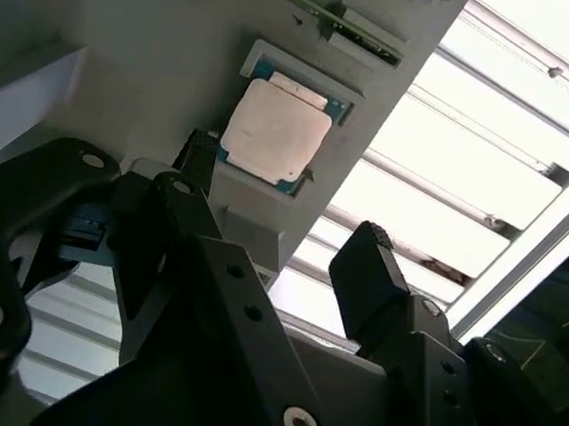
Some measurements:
Operator: Under 10cm from the camera, the spot at pixel (x=325, y=56)?
Robot: no
Operator: what is distance of the spot at pixel (x=5, y=289) to the camera
Robot: 6.4cm
Operator: Depth estimate for the spot at pixel (x=176, y=229), please.
Robot: 9.6cm
Operator: please estimate depth for the spot at pixel (x=193, y=9)
Robot: 20.6cm
Operator: Which of the spot at pixel (x=515, y=197) or the spot at pixel (x=434, y=21) is the shorter distance from the camera?
Robot: the spot at pixel (x=434, y=21)
Operator: What's the distance from my viewpoint to the spot at pixel (x=546, y=62)?
Robot: 23.0cm
Operator: What's the spatial distance between the spot at pixel (x=5, y=289) and the spot at pixel (x=546, y=62)?
Robot: 24.8cm
